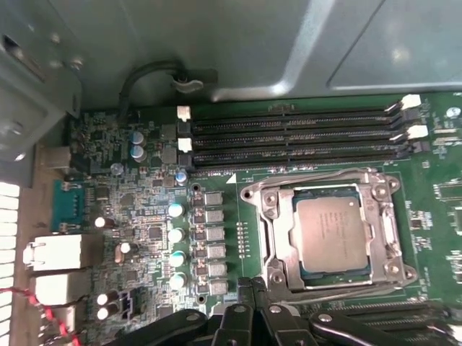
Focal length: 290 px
the silver cpu cover near x=336, y=233 grip opening ... 3.3 inches
